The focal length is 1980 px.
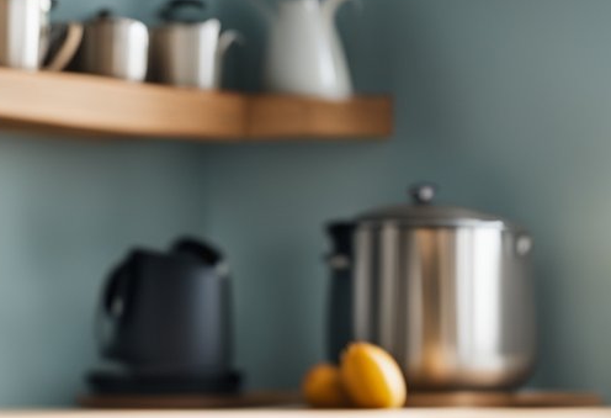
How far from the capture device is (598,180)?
346cm

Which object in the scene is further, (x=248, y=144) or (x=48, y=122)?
(x=248, y=144)

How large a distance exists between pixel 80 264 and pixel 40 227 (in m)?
0.11

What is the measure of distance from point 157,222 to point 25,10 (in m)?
0.65

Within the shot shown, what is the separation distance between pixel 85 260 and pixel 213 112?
360 mm

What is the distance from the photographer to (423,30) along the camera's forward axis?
144 inches

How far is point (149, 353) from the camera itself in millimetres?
3322

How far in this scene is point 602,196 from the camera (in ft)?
11.3

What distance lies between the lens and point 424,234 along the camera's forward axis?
10.8 ft

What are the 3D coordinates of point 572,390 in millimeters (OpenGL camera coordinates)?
(469, -318, -3460)

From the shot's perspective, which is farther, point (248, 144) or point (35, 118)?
point (248, 144)

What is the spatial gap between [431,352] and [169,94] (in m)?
0.64

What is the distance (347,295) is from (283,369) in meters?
0.43

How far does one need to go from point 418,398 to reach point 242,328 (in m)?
0.60

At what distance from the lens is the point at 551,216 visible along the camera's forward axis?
3503 millimetres

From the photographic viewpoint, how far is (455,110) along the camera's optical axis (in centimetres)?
361

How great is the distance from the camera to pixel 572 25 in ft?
11.5

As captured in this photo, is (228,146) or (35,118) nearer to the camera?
(35,118)

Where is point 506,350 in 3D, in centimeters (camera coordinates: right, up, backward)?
(34, -24, -332)

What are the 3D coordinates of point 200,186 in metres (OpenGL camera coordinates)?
(-0.20, 0.04, -3.83)

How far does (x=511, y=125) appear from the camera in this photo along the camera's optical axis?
140 inches
